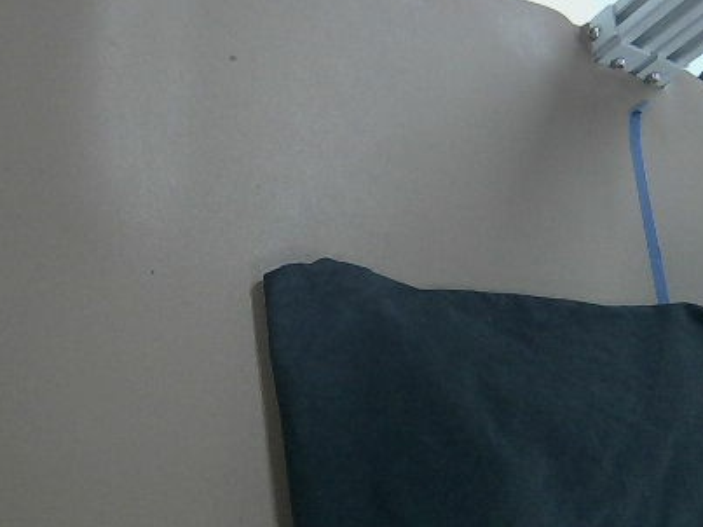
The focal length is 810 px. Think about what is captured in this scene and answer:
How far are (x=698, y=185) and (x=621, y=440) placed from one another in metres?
0.22

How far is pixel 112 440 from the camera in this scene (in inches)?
11.87

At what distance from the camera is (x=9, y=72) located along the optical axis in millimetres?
340

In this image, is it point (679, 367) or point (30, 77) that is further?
point (679, 367)

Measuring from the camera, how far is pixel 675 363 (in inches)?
17.93

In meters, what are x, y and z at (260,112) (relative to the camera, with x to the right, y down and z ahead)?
(-0.044, -0.073, 0.396)

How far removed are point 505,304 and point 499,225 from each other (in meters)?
0.05

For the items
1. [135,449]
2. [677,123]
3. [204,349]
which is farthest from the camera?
[677,123]

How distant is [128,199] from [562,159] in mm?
270

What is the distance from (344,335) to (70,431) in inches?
4.82

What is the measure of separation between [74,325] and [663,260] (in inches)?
14.04

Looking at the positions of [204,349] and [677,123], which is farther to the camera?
[677,123]

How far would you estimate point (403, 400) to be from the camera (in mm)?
359

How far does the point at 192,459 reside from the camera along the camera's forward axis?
0.31m

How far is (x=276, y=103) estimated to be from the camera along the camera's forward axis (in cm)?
40.4

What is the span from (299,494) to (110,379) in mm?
88

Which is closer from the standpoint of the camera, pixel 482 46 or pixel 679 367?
pixel 679 367

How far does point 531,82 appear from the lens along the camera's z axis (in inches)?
19.94

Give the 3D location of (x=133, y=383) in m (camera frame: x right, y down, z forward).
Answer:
(-0.085, 0.047, 0.314)

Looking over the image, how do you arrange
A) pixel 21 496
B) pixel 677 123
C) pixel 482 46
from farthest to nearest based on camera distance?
1. pixel 677 123
2. pixel 482 46
3. pixel 21 496

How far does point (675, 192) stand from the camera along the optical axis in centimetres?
53.6

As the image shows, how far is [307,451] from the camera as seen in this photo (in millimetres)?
331

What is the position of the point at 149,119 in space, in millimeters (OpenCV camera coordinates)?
(-91, -65, 364)
